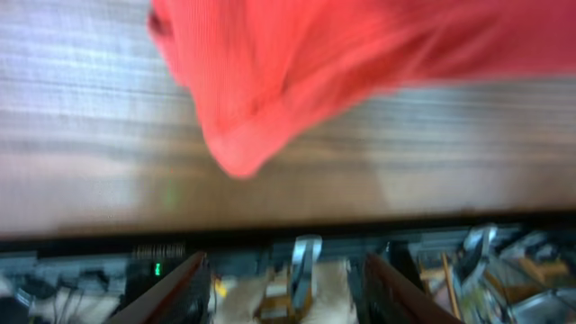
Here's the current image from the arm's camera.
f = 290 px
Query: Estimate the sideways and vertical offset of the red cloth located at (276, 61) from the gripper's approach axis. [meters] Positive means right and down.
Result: [-0.005, -0.053]
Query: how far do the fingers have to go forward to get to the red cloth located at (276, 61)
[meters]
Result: 0.089
